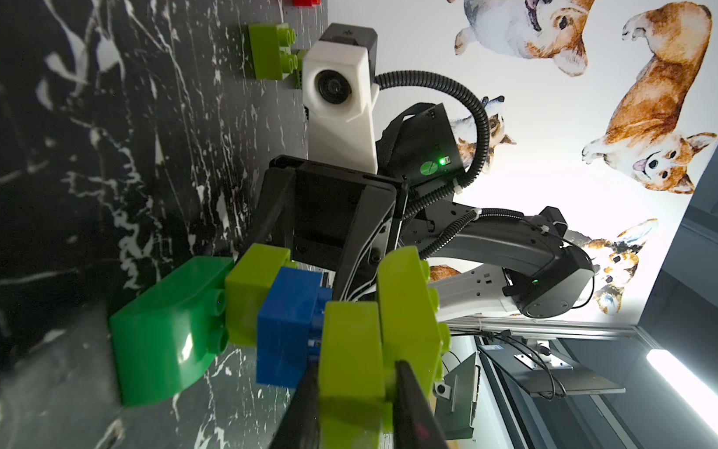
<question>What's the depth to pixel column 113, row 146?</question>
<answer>About 0.088m</answer>
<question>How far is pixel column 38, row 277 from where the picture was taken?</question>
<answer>About 0.070m</answer>
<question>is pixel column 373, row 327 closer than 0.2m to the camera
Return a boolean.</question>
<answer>True</answer>
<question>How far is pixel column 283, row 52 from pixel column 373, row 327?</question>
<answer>About 0.181m</answer>
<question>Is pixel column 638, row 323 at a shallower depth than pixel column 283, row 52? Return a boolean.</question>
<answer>False</answer>
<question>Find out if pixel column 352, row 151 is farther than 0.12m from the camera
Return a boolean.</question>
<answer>True</answer>
